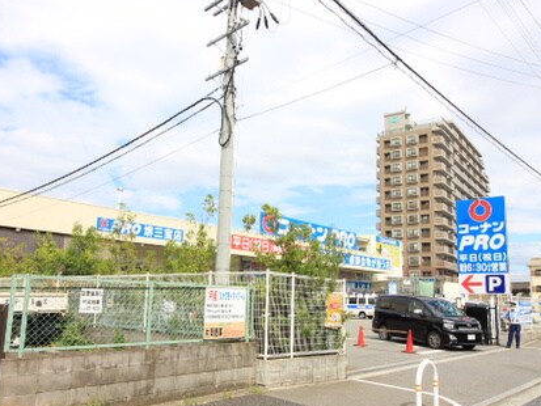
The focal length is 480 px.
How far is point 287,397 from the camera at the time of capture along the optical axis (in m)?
7.61

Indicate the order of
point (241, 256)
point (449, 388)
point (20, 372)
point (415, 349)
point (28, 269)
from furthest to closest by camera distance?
point (241, 256) → point (28, 269) → point (415, 349) → point (449, 388) → point (20, 372)

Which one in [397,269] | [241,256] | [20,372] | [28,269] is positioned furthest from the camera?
[397,269]

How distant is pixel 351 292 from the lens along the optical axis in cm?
4295

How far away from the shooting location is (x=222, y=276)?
926 cm

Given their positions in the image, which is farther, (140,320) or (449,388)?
(449,388)

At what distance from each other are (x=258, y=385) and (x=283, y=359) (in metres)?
0.69

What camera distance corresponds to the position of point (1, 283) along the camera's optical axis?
1397 centimetres

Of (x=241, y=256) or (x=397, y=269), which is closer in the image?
(x=241, y=256)

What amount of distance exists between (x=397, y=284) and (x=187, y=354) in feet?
150

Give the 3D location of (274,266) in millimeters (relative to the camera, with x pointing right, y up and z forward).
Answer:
(89, -1360, 10002)

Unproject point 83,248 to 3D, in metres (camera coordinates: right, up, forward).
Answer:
(-8.75, -2.18, 22.49)

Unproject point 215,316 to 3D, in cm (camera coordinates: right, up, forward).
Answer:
(-90, -189, 783)

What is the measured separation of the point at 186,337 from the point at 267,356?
5.42 ft

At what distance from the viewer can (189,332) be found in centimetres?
758

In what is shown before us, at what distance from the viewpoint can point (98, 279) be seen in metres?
7.69

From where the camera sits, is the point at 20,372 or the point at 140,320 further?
the point at 140,320

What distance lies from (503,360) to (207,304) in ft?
33.9

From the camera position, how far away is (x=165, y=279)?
11.5 m

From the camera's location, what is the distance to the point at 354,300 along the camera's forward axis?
3803cm

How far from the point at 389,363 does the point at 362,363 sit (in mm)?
775

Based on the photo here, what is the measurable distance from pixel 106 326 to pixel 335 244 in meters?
5.98

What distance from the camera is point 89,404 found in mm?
5960
